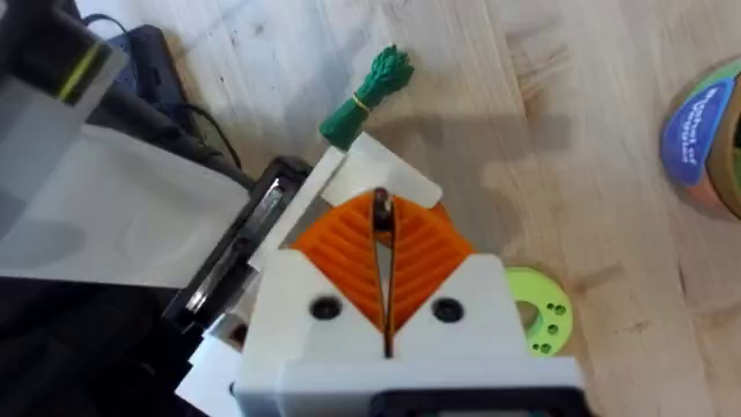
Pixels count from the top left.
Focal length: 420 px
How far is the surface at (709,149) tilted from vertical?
4 deg
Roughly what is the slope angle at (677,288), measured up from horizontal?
0 deg
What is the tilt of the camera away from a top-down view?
13 deg
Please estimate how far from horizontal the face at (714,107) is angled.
83 deg
